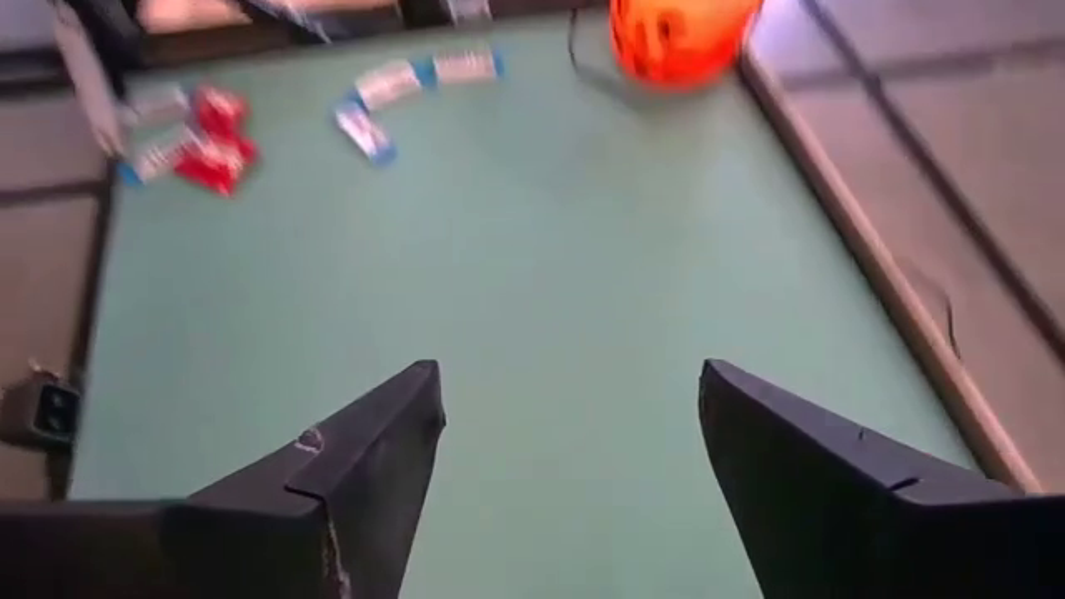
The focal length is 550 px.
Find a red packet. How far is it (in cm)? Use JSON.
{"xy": [220, 105], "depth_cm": 61.0}
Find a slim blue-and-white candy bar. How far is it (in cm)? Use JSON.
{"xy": [475, 65], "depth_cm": 66.8}
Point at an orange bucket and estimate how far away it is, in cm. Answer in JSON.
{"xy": [674, 35], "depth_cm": 57.6}
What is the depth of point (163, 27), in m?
0.688
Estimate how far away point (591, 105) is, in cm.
64.6
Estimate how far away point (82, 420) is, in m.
0.460
